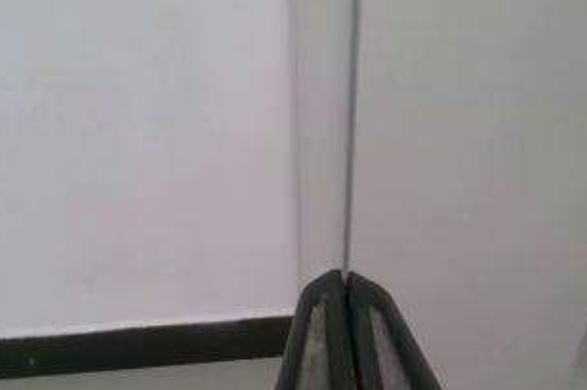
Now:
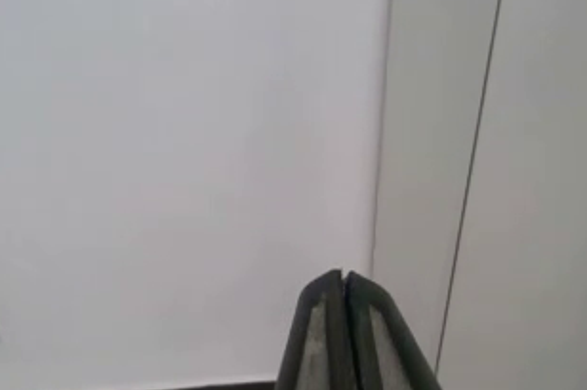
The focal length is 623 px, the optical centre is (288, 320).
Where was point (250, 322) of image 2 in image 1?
[163, 251]
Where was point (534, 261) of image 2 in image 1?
[443, 117]
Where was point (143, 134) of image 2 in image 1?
[16, 16]
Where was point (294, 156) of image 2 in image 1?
[193, 47]
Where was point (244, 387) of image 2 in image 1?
[163, 329]
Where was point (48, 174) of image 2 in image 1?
out of view
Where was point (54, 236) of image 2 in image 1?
out of view
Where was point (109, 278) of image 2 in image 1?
out of view
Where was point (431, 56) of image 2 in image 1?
out of view
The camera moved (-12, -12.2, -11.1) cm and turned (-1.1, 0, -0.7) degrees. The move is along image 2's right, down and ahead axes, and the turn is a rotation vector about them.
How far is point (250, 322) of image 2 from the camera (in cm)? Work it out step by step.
Same point in image 1: (163, 251)
Lens distortion: small
With the camera's turn undone = (163, 251) rotated by (1.1, 0, 0.7) degrees = (164, 237)
Disparity in x = 164 − 250 = -86 px
Pixels from centre = 164 − 288 = -124 px
Depth = (focal length × move right − pixels from centre × move ahead) / disparity = (623 × (-12) − (-124) × (-11.1)) / (-86) = (-7476 − 1376.4) / (-86) = -8852.4 / (-86) = 102.9 cm
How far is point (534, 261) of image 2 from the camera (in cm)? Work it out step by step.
Same point in image 1: (443, 117)
Lens distortion: small
With the camera's turn undone = (443, 117) rotated by (1.1, 0, 0.7) degrees = (447, 106)
Disparity in y = 106 − 261 = -155 px
Pixels from centre = 106 − 320 = -214 px
Depth = (focal length × move down − pixels from centre × move ahead) / disparity = (623 × (-12.2) − (-214) × (-11.1)) / (-155) = (-7600.6 − 2375.4) / (-155) = -9976 / (-155) = 64.4 cm
